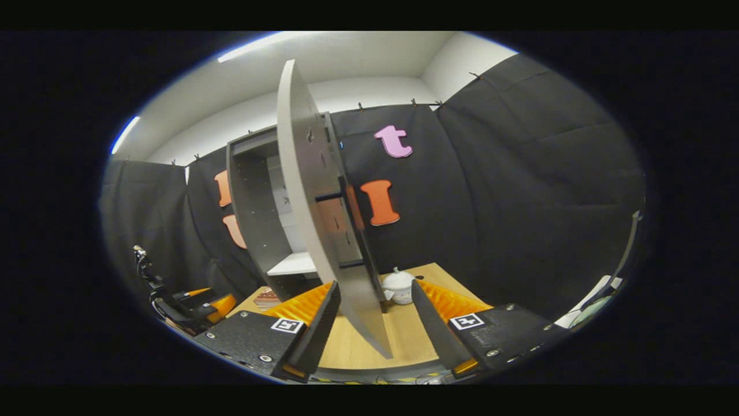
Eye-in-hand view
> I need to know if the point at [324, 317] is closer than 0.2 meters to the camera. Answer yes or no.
Yes.
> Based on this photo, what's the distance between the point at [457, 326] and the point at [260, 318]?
0.107 meters.
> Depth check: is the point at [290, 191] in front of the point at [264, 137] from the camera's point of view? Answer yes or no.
Yes.
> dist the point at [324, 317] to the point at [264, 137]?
0.711 meters.
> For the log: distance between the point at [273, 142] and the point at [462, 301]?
0.768 meters.
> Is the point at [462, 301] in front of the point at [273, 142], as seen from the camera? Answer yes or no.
Yes.
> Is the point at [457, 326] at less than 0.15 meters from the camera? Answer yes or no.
Yes.
